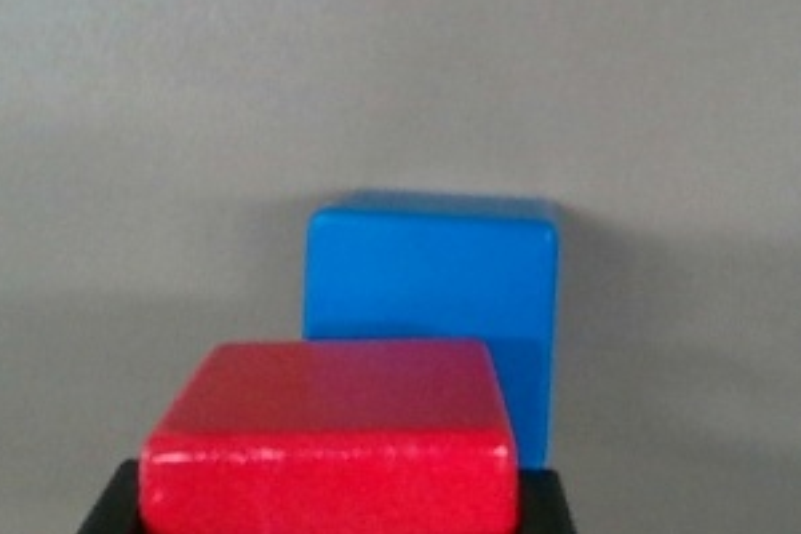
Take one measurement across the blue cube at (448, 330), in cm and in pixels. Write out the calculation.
Real size ≈ 4.9 cm
Opposite edges: (303, 323), (553, 336)
Apparent size = √((553 - 303)² + (336 - 323)²) = 250 px
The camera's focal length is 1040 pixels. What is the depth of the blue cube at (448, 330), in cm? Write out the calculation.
Distance = focal length × real size / apparent size = 1040 × 4.9 / 250 = 20.4 cm
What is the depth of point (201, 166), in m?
0.255
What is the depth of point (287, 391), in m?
0.156
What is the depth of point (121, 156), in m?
0.258
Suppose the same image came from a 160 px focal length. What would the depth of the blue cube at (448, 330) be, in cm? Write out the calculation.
Distance = focal length × real size / apparent size = 160 × 4.9 / 250 = 3.1 cm
